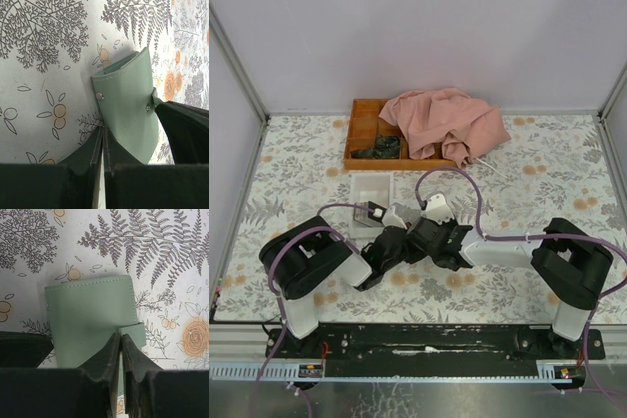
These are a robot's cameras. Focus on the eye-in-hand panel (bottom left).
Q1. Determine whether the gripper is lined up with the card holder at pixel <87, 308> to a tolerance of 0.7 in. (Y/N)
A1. N

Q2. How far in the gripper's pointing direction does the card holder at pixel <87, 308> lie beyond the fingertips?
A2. Approximately 1.9 cm.

